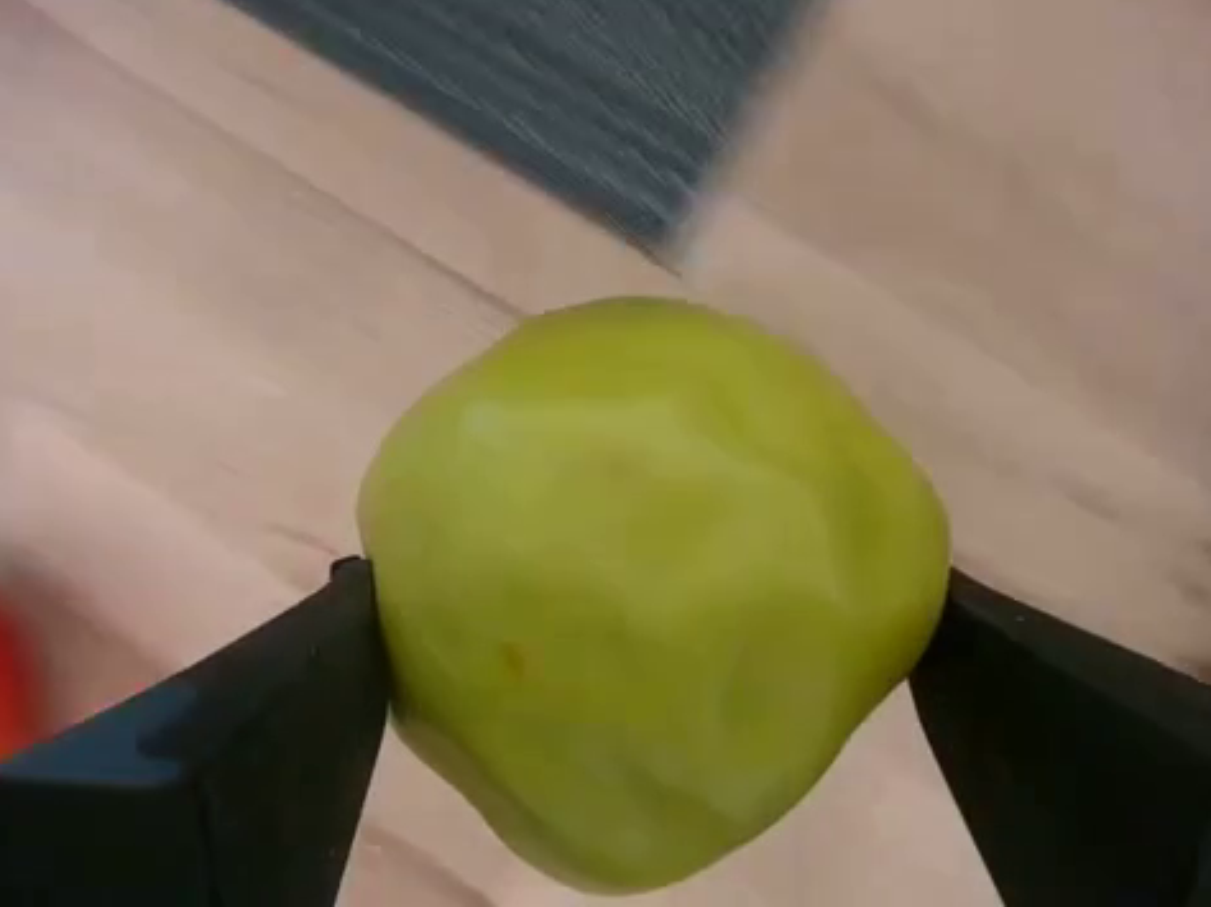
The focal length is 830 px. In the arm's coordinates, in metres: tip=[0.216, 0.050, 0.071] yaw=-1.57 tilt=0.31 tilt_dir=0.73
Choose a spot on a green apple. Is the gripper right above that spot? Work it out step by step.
Green apple: at (647, 588)
Where the gripper would land: (657, 592)
Offset right in the image ≈ 0.002 m
Offset up in the image ≈ 0.009 m
Image right, in the arm's axes = (cos(yaw), sin(yaw)) = (cos(-1.57), sin(-1.57)) = (0.001, -1.000)
Image up, in the arm's axes = (-sin(yaw), cos(yaw)) = (1.000, 0.001)
Move = offset right * image right + offset up * image up = 0.002 * (0.001, -1.000) + 0.009 * (1.000, 0.001) = (0.009, -0.002) m
Target = tip + move = (0.216, 0.050) + (0.009, -0.002) = (0.225, 0.048) m
Length of the move = sqrt(0.009^2 + (-0.002)^2) = 0.009 m
Lined up (within 0.02 m)? 0.009 < 0.02, so yes
